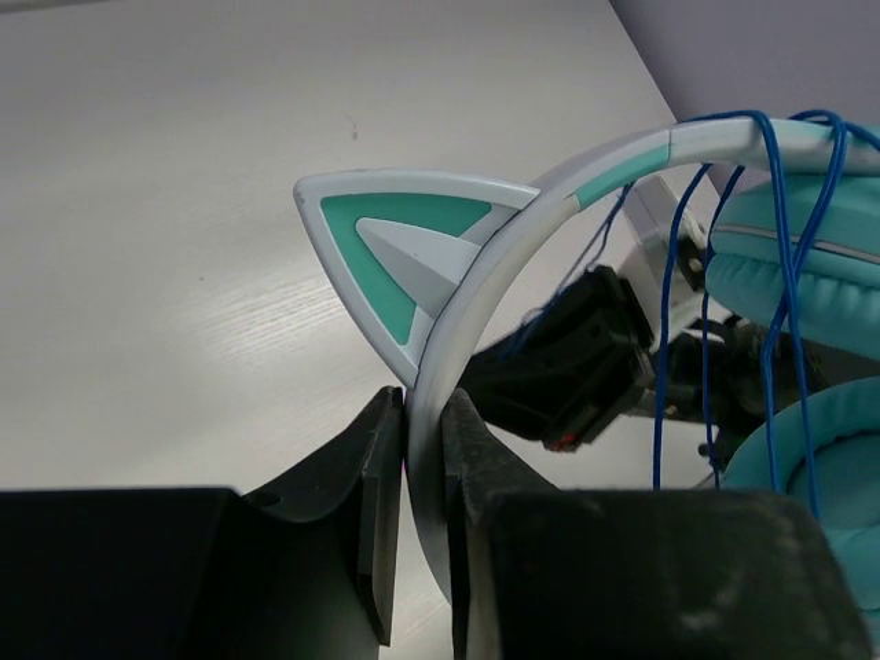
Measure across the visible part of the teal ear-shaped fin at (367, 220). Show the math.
Actual size ≈ 3.9 cm
Edges: (304, 179), (460, 280)
Apparent size = √((460 − 304)² + (280 − 179)²) = 186 px
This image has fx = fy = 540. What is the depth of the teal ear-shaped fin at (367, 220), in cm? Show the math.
Distance from the camera = focal length × actual size / apparent size = 540 × 3.9 / 186 = 11.3 cm
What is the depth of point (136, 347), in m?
0.435
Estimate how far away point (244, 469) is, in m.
0.442
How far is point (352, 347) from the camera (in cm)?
50.0
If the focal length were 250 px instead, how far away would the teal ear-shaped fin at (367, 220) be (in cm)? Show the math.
Distance from the camera = focal length × actual size / apparent size = 250 × 3.9 / 186 = 5.2 cm
